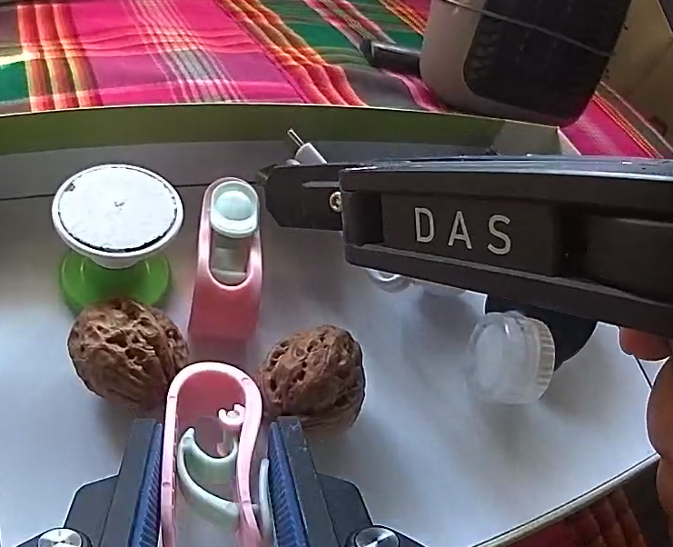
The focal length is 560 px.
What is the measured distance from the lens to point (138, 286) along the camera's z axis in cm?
14.7

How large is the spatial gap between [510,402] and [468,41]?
185mm

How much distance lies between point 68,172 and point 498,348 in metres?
0.146

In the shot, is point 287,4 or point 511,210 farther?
point 287,4

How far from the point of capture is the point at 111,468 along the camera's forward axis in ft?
0.399

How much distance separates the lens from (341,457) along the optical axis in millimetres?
145

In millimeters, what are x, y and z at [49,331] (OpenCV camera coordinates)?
(-78, 16, 139)

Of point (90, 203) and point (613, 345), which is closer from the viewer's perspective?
point (90, 203)

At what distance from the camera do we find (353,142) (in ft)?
0.674

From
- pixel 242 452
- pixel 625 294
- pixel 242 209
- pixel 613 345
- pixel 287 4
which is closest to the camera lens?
pixel 625 294

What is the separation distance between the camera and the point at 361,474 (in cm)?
14.4

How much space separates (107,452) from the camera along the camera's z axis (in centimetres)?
12.4

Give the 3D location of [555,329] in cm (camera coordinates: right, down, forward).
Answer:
(7.6, 1.8, 18.1)

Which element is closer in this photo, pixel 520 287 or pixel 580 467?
pixel 520 287

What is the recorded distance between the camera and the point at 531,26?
0.845ft

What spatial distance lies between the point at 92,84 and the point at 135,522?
20.2 centimetres

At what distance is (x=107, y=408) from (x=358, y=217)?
0.081 m

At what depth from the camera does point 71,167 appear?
165mm

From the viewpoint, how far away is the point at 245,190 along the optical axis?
16.7cm

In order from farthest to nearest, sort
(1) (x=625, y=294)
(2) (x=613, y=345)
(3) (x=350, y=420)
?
1. (2) (x=613, y=345)
2. (3) (x=350, y=420)
3. (1) (x=625, y=294)

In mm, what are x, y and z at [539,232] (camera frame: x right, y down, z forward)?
(28, -6, 72)

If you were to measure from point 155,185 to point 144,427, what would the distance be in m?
0.067

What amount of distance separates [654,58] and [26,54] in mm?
770
